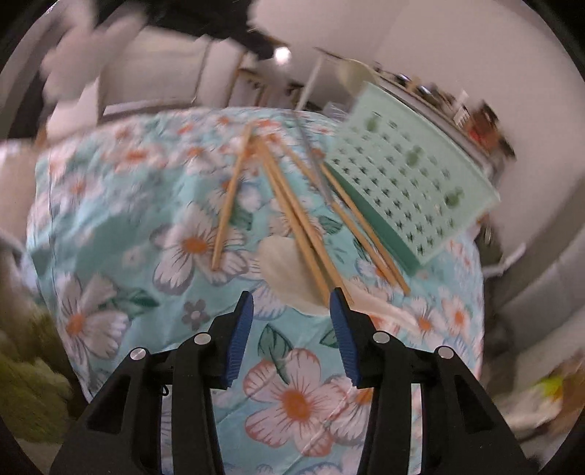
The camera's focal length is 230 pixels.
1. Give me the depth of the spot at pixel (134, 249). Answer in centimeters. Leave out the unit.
12.1
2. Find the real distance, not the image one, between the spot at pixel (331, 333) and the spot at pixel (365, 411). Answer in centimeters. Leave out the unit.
6.2
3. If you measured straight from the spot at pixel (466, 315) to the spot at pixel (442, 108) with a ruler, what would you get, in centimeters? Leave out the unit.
131.6
